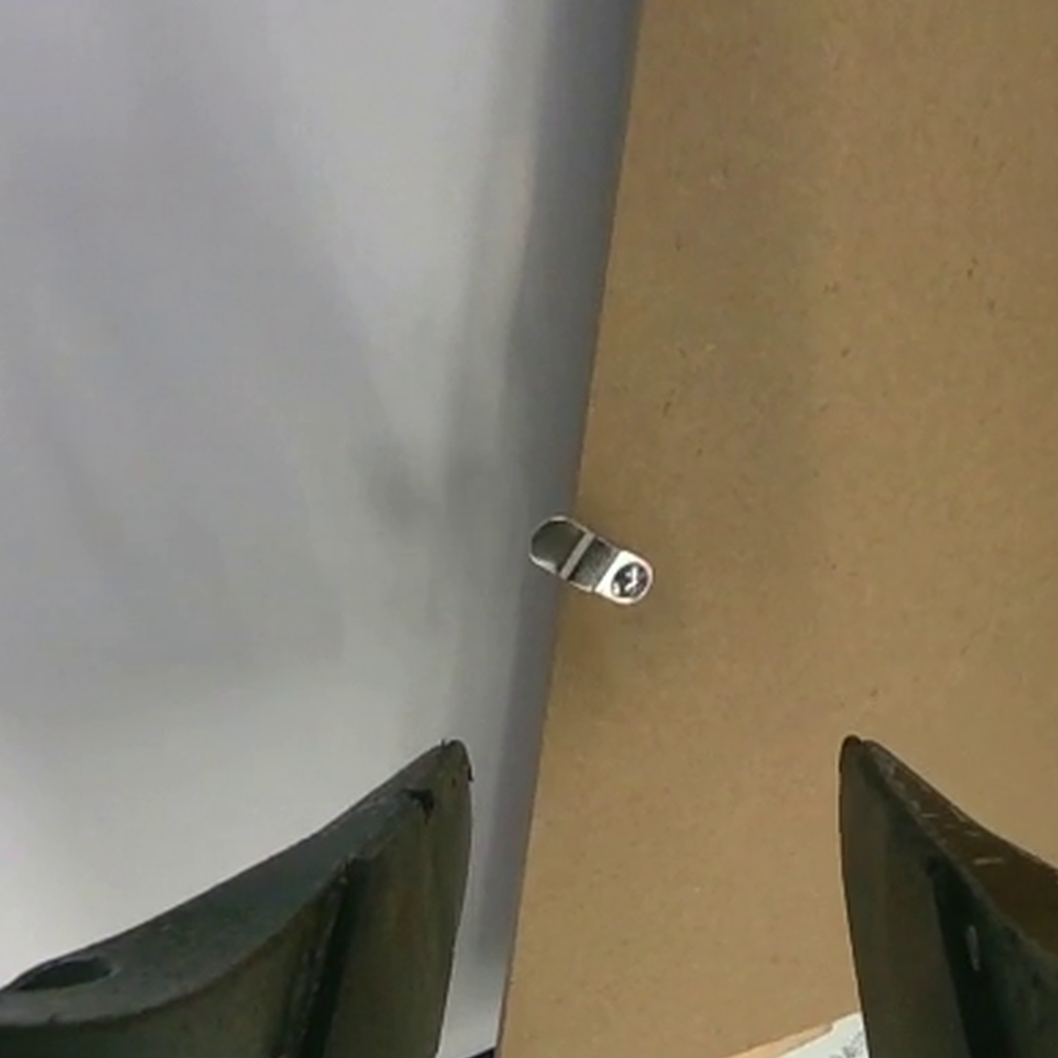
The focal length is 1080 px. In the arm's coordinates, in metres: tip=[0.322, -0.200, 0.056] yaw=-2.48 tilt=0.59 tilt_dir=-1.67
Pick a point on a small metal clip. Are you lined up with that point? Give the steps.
Small metal clip: at (574, 552)
Spot straight below the gripper: (583, 683)
Gap right in the image ≈ -0.002 m
Gap up in the image ≈ 0.023 m
Image right, in the arm's axes = (cos(yaw), sin(yaw)) = (cos(-2.48), sin(-2.48)) = (-0.789, -0.614)
Image up, in the arm's axes = (-sin(yaw), cos(yaw)) = (0.614, -0.789)
Move = gap right × image right + gap up × image up = -0.002 × (-0.789, -0.614) + 0.023 × (0.614, -0.789) = (0.016, -0.017) m
New position = tip + move = (0.322, -0.200) + (0.016, -0.017) = (0.338, -0.217) m
Length of the move = √(0.016² + (-0.017)²) = 0.023 m
Lined up (within 0.02 m)? 0.023 ≥ 0.02, so no
